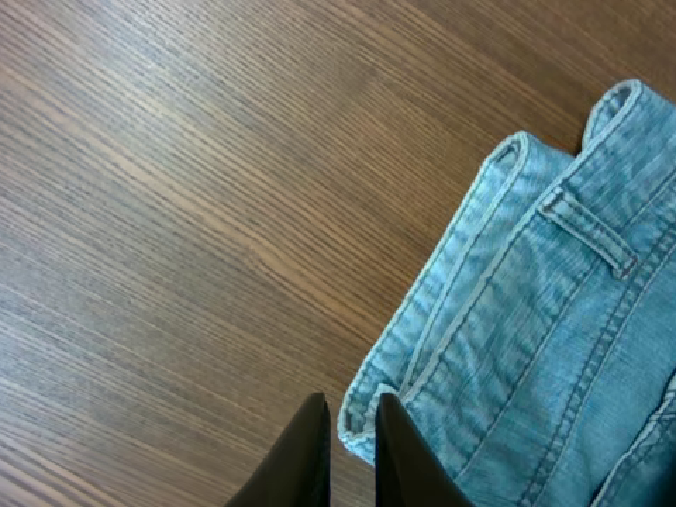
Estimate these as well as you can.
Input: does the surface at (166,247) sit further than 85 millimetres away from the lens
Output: yes
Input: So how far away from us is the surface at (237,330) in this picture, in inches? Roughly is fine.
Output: 8 inches, roughly.
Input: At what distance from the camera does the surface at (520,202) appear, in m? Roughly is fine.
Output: Somewhere near 0.19 metres.
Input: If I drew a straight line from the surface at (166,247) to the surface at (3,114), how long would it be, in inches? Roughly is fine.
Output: 3 inches or so.
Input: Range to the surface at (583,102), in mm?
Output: I'd say 207 millimetres.
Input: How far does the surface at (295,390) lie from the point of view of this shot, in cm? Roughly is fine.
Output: The camera is 21 centimetres from the surface at (295,390).
